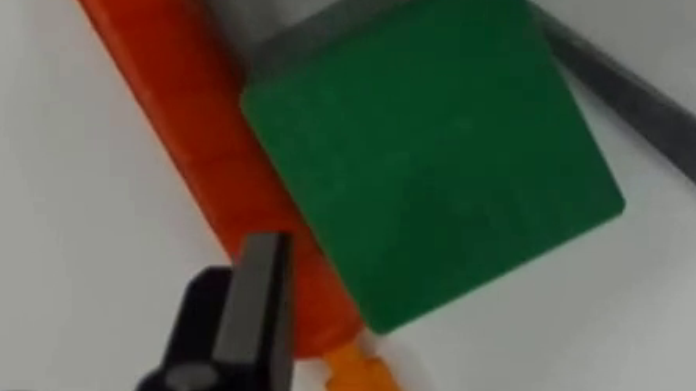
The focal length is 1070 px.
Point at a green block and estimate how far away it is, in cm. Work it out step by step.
Pixel: (408, 105)
Edge pixels: (297, 202), (556, 67)
Span in pixels = sqrt((556 - 297)^2 + (202 - 67)^2) = 292 px
Real span: about 4.9 cm
Depth = focal length * real span / span in pixels = 1070 * 4.9 / 292 = 18.0 cm
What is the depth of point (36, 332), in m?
0.238
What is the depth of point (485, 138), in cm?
17.9
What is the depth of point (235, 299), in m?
0.135
